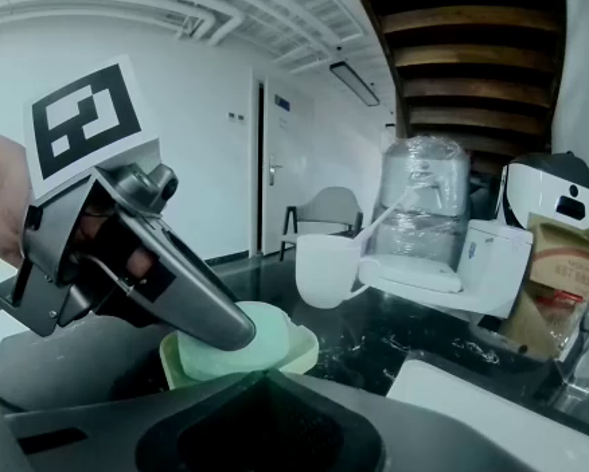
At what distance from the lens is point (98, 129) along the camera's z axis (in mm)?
69

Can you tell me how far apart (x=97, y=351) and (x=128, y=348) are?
0.04 meters

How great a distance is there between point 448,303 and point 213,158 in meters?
2.07

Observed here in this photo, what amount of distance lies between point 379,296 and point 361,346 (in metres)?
0.14

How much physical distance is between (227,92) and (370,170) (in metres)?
3.21

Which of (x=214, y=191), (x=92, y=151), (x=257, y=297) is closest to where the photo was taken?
(x=92, y=151)

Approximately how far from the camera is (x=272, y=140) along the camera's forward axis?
2265mm

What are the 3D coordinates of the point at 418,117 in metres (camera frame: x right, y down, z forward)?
(1.159, -1.117, 1.704)

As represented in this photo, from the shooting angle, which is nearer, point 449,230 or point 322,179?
point 449,230

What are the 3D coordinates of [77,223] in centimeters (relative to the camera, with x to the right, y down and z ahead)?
(-10.3, -1.1, 6.7)

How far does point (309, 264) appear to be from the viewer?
9.55 inches

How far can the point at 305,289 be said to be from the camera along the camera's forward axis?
252 mm

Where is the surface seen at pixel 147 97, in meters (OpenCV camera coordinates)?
(-1.143, -1.209, 1.302)

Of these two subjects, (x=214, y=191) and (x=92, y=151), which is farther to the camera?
(x=214, y=191)

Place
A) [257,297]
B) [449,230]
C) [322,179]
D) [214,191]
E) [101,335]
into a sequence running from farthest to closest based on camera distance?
[322,179] → [214,191] → [449,230] → [257,297] → [101,335]

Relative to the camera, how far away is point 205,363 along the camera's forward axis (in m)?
0.10

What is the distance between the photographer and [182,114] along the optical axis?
155.7 centimetres

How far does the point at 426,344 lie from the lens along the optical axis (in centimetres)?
18.7

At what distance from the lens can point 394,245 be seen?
1.18 metres

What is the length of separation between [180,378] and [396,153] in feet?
4.58

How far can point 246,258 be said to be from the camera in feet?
7.82

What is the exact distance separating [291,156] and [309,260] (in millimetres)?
2503

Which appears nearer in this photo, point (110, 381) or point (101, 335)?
point (110, 381)
